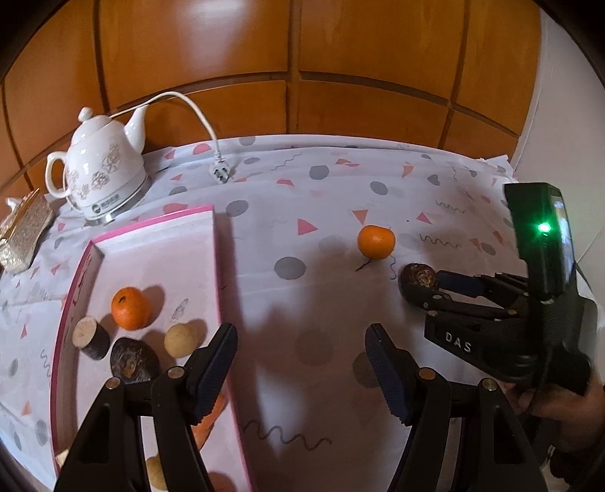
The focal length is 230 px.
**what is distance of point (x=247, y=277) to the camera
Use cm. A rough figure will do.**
Looks like 22 centimetres.

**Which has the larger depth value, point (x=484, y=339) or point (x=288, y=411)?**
Point (x=288, y=411), by depth.

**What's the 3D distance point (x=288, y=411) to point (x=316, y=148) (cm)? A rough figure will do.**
approx 42 centimetres

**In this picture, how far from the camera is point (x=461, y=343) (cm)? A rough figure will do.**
10 centimetres or so.

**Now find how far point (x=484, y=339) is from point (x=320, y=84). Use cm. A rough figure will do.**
That's roughly 46 centimetres.

